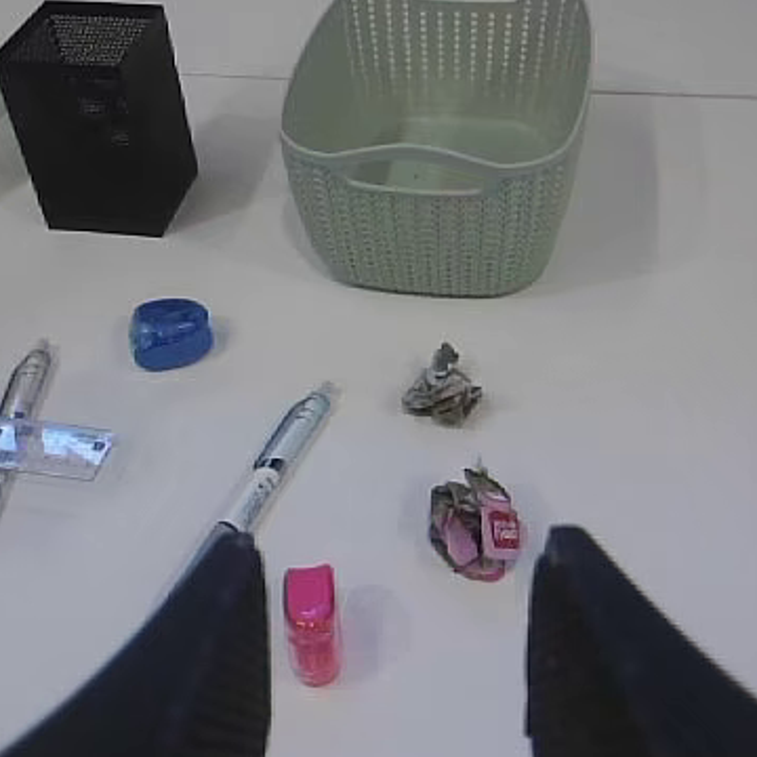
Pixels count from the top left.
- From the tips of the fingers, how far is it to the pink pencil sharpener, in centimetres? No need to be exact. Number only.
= 27
